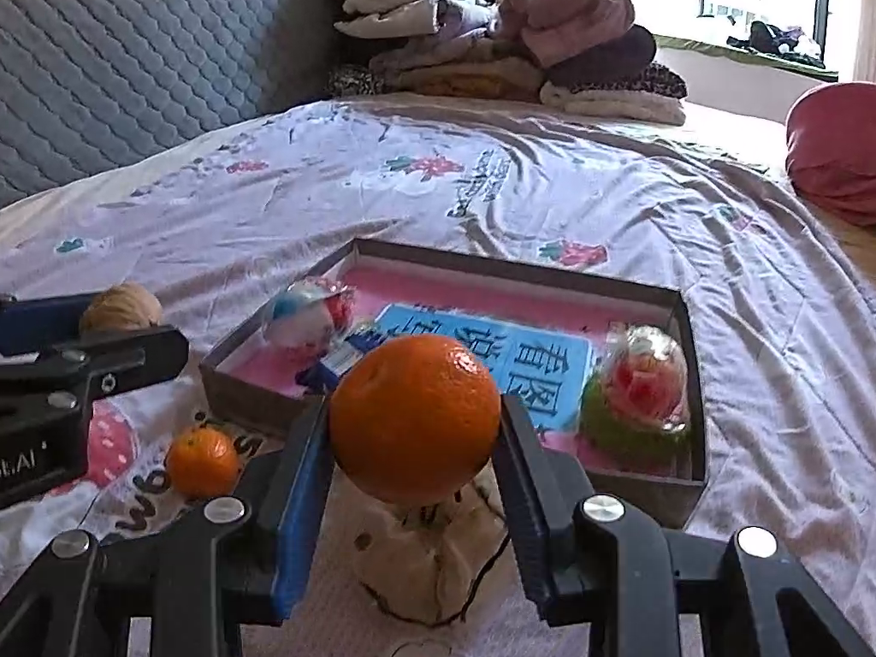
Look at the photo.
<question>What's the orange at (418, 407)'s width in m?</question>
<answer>0.036</answer>
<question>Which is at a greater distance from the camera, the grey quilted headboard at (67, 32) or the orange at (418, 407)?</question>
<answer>grey quilted headboard</answer>
